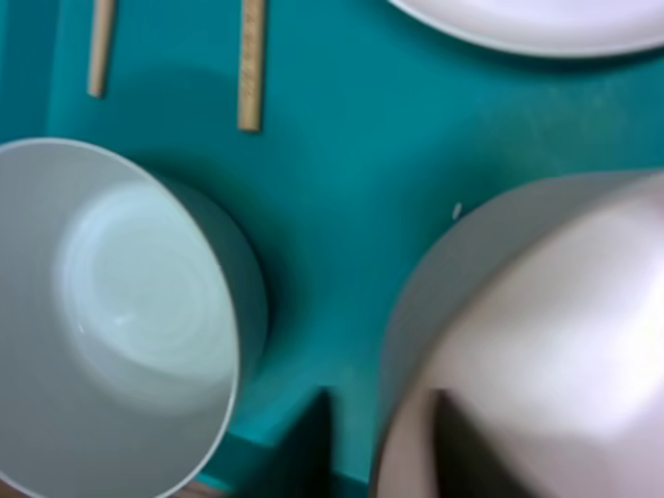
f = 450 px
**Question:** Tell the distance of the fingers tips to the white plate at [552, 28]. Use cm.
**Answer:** about 12.5 cm

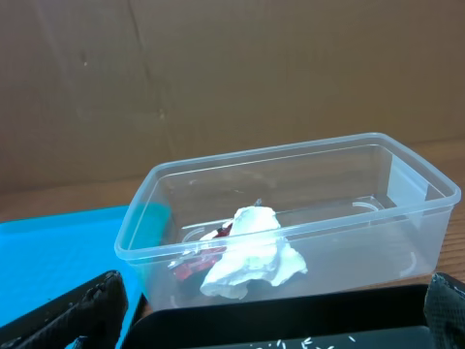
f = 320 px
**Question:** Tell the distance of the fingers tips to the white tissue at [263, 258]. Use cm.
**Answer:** about 19.4 cm

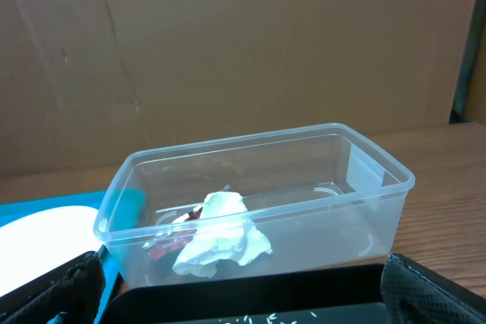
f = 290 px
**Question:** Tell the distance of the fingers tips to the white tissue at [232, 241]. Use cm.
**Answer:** about 19.7 cm

